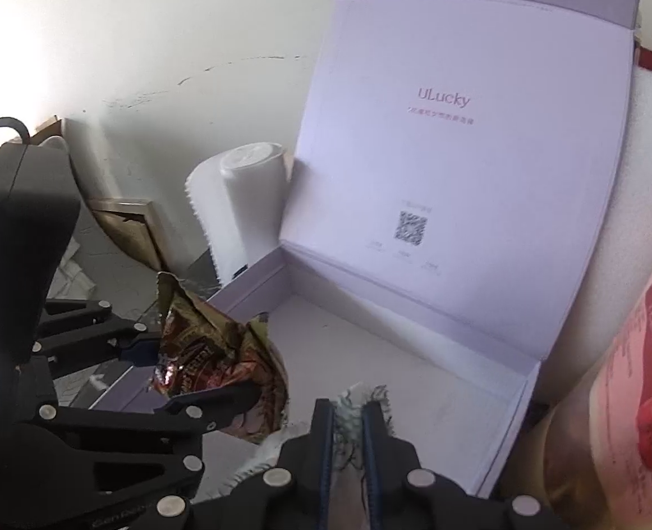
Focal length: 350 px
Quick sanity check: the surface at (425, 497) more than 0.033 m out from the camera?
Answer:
Yes.
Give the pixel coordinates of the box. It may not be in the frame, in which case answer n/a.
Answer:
(516, 409)
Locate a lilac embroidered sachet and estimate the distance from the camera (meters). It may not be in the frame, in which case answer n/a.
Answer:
n/a
